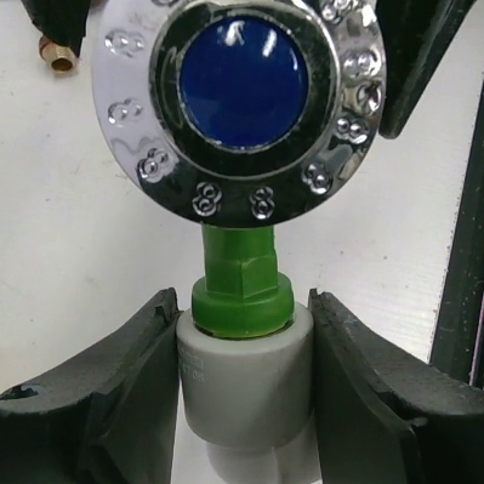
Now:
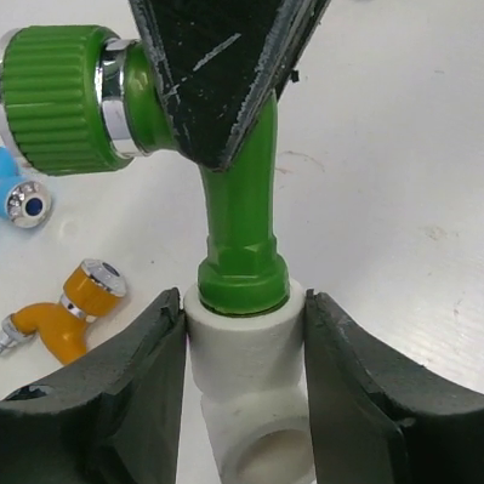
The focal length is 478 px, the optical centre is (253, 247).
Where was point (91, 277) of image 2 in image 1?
out of view
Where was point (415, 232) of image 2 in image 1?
hidden
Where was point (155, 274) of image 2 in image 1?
[4, 316]
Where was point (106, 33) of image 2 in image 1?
moved
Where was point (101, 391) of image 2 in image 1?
on the gripper
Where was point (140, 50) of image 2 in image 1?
moved
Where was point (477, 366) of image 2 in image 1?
hidden
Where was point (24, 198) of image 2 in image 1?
out of view
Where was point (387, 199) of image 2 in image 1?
hidden
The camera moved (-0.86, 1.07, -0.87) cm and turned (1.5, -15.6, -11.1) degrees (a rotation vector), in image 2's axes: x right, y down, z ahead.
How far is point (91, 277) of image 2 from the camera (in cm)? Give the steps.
Same point in image 1: out of view, so can't triangulate
Estimated depth ~ 32.1 cm
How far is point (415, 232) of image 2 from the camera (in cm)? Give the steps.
Same point in image 1: hidden, so can't triangulate
Estimated depth ~ 32.2 cm
